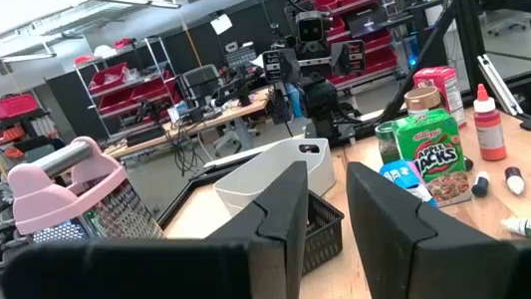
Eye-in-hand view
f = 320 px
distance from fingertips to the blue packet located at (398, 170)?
0.206 m
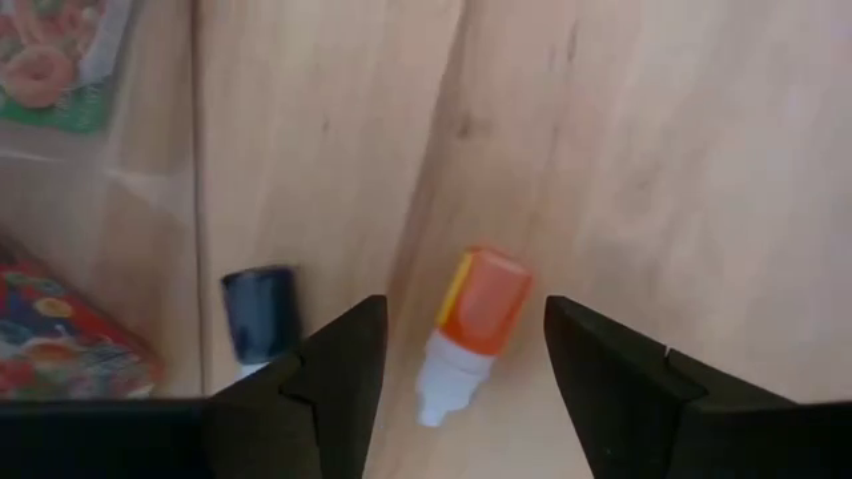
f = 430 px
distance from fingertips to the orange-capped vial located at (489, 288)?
0.010 m
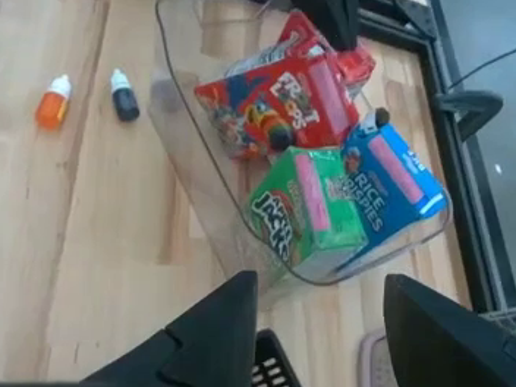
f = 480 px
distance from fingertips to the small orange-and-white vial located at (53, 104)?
0.347 m
